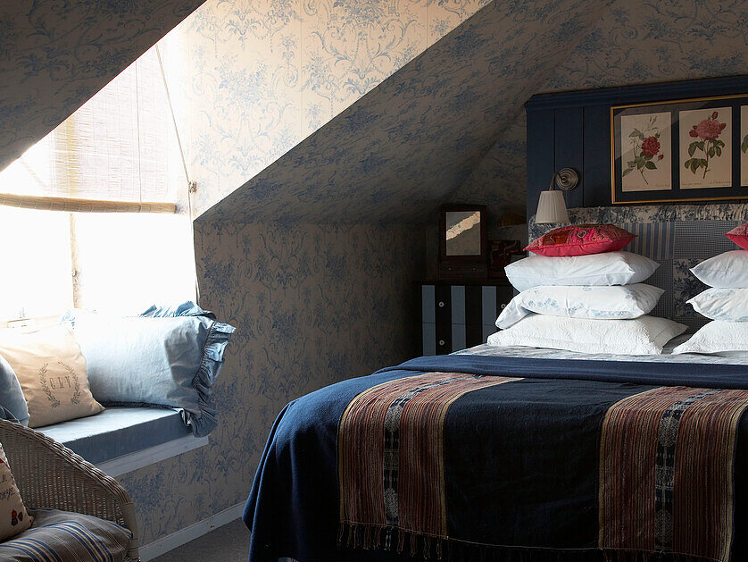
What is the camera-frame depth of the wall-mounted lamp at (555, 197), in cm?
391.4
